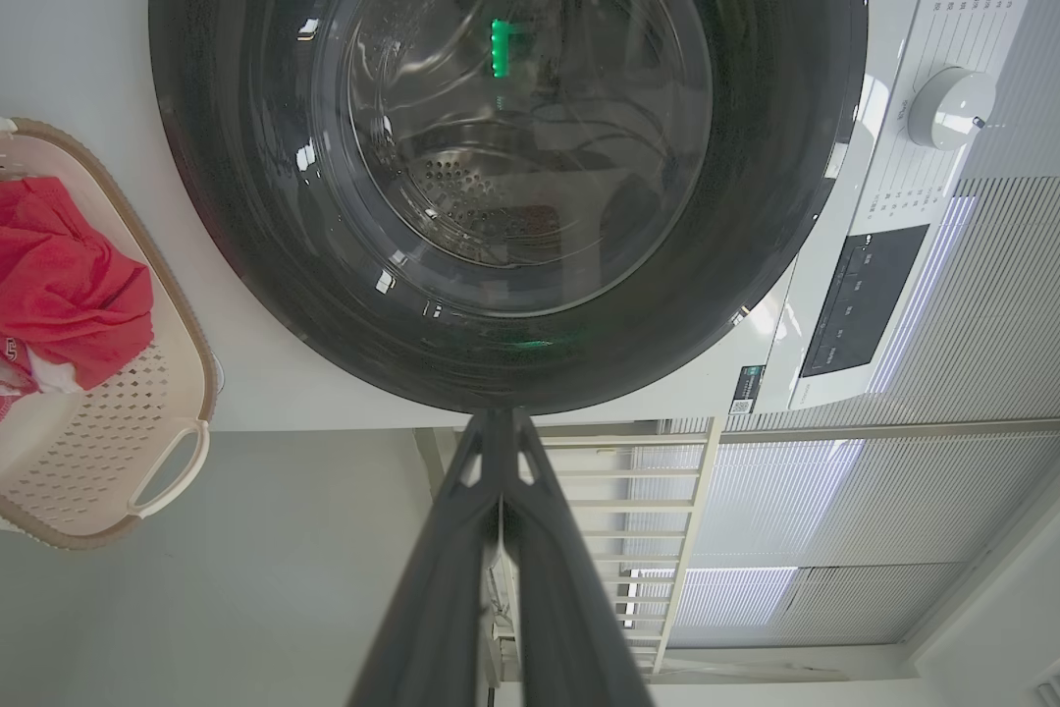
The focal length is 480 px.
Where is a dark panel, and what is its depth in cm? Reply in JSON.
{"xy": [862, 300], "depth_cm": 41.8}
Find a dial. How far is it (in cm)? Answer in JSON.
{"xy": [949, 106], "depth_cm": 31.8}
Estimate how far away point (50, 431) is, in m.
0.424
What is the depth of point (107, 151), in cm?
37.6
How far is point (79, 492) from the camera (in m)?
0.377
